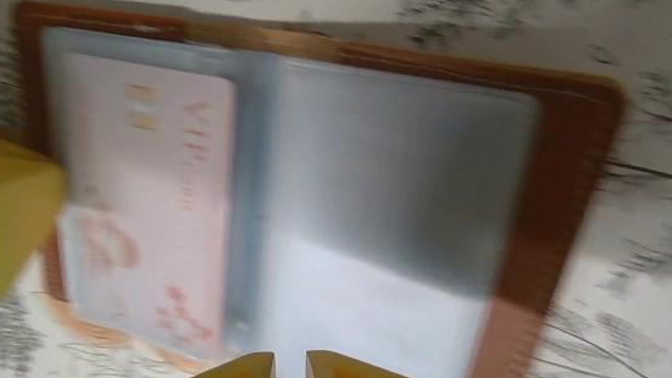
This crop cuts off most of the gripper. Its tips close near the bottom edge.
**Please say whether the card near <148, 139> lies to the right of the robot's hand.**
Nope.

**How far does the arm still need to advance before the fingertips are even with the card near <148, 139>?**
Estimated 5.9cm.

